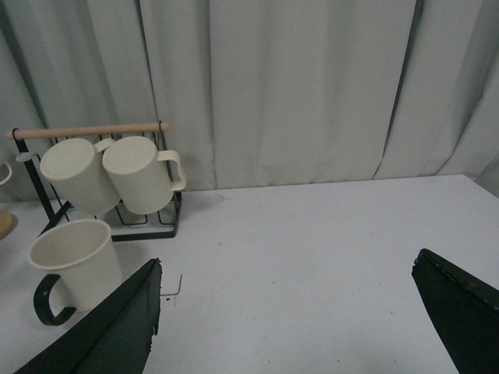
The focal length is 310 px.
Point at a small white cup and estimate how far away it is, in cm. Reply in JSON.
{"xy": [72, 164], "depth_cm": 42.3}
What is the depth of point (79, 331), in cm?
6.8
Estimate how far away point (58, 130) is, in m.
0.49
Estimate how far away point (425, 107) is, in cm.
56.2
